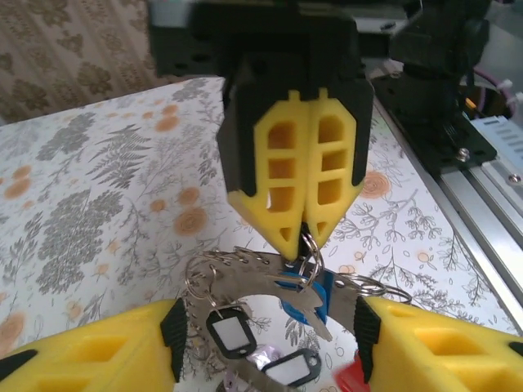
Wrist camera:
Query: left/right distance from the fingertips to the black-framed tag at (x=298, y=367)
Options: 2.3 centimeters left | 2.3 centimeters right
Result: 2.3 centimeters right
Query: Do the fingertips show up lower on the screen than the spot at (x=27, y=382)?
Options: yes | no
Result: no
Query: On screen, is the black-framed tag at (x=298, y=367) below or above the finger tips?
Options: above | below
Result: below
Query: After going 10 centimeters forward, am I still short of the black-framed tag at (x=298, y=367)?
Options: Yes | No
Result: No
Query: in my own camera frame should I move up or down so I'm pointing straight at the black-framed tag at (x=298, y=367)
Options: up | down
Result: down
